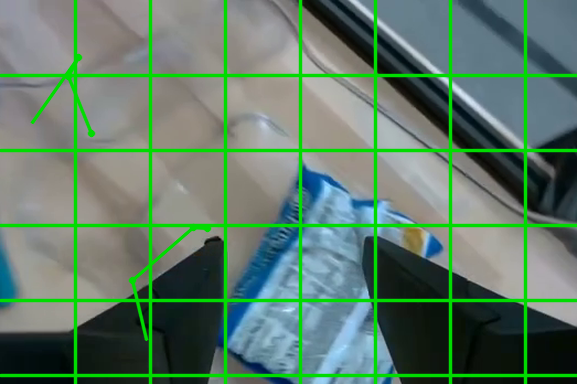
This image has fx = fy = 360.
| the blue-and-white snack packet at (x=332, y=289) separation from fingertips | 115 millimeters |
